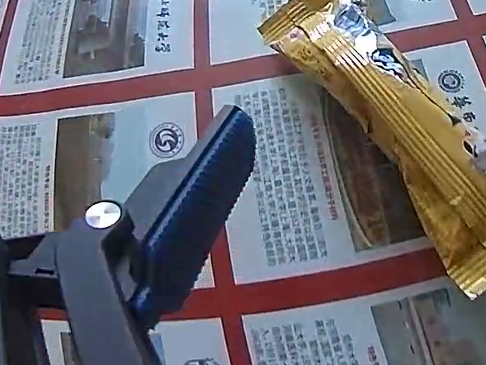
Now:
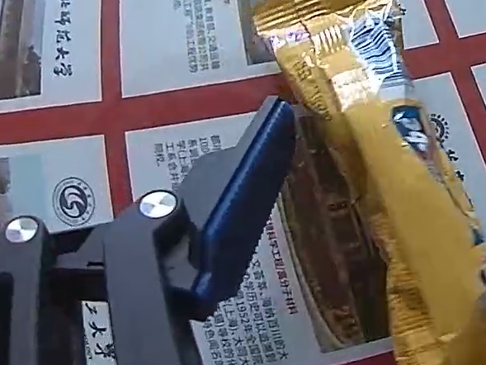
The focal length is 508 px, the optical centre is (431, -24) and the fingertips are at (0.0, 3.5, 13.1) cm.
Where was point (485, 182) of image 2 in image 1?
out of view
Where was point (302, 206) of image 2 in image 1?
[346, 136]
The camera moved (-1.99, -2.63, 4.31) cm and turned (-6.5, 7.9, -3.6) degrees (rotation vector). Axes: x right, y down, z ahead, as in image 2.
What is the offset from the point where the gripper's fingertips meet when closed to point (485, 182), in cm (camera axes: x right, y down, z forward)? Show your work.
In image 1: out of view, so can't triangulate
Depth ≈ 13.2 cm
Right of the camera ≈ 1.5 cm
Down from the camera ≈ 5.7 cm
Offset = (right, down, depth) − fingertips = (1.5, 5.7, 13.2) − (0.0, 3.5, 13.1) = (1.5, 2.2, 0.1) cm
Is that point where the fingertips would close? no
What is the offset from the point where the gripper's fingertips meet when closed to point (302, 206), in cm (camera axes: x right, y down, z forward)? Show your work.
In image 1: (346, 136)
Lens distortion: too large to triangulate
Depth ≈ 11.7 cm
Right of the camera ≈ -3.3 cm
Down from the camera ≈ 5.9 cm
Offset = (right, down, depth) − fingertips = (-3.3, 5.9, 11.7) − (0.0, 3.5, 13.1) = (-3.3, 2.4, -1.4) cm
Is that point where the fingertips would close? no
